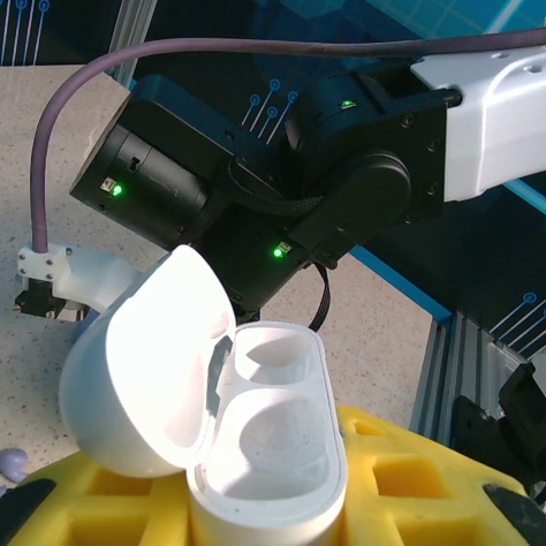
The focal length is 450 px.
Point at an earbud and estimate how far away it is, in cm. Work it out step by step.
Position in the image: (10, 460)
Endpoints: (11, 448), (11, 480)
Apparent size = 480 - 448 = 32 px
Real size ≈ 1.9 cm
Depth = focal length * real size / apparent size = 450 * 1.9 / 32 = 26.7 cm
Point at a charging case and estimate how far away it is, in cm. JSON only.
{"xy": [172, 389], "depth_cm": 6.4}
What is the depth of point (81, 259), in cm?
26.0
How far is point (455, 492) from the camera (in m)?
0.060
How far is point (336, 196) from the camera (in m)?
0.189
